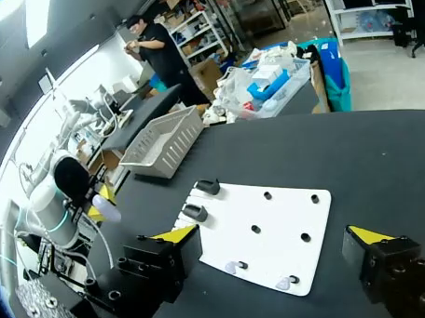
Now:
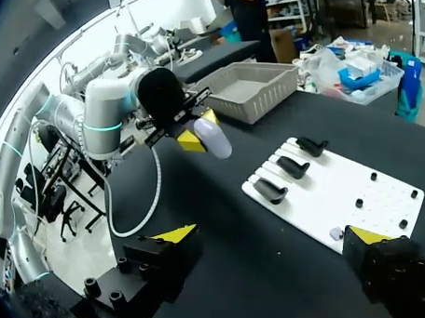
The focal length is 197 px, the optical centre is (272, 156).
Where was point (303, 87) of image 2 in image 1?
[225, 116]
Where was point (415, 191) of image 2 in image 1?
[314, 195]
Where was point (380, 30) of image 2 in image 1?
[300, 24]
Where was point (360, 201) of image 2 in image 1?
[254, 227]
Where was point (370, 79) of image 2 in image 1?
[279, 83]
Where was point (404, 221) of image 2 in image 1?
[305, 235]
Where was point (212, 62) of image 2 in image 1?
[145, 120]
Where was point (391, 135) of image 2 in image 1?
[289, 140]
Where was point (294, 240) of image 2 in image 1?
[211, 278]
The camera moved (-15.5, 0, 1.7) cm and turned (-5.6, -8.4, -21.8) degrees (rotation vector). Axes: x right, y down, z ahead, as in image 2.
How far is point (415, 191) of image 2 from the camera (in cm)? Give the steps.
Same point in image 1: (314, 195)
Lens distortion: too large to triangulate
Estimated depth: about 25.7 cm
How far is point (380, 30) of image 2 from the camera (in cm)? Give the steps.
Same point in image 1: (300, 24)
Lens distortion: too large to triangulate
Estimated depth: about 350.4 cm
